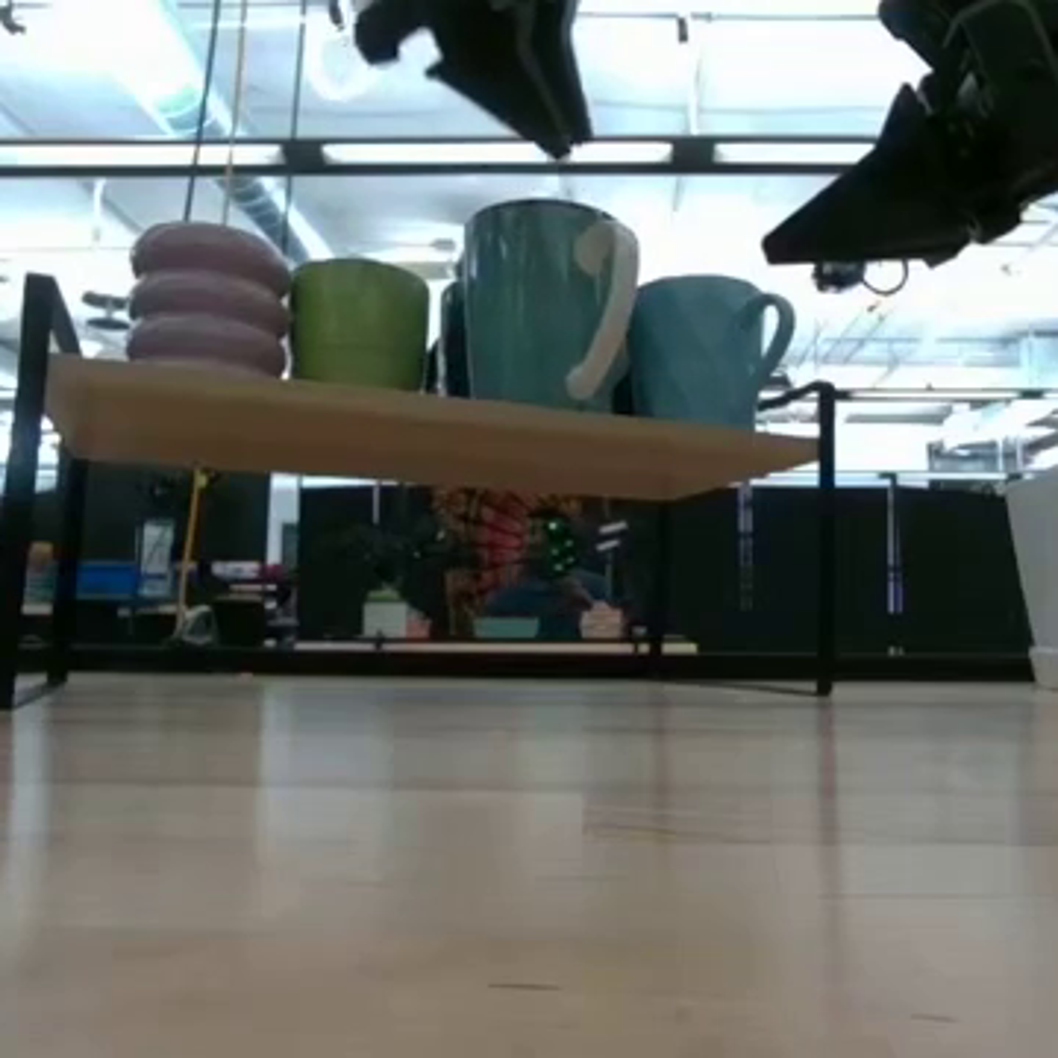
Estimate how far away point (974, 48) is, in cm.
30.0
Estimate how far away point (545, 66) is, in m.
0.512
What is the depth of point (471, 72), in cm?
47.5
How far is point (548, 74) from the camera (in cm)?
51.3
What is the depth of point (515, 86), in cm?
47.6
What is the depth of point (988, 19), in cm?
29.9
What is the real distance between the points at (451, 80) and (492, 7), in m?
0.047
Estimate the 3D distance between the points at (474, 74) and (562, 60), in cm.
5.8
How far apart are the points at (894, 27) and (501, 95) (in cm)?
18.8
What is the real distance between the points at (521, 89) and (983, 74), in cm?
24.6
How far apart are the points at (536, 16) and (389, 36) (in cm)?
11.7
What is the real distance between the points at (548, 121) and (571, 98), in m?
0.039
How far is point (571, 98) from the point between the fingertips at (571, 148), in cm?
2.8
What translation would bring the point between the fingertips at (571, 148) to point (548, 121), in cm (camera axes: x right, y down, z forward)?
-1.2, -0.3, -2.6
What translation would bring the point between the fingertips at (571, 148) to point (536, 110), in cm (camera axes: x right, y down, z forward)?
-1.7, -0.7, -2.9
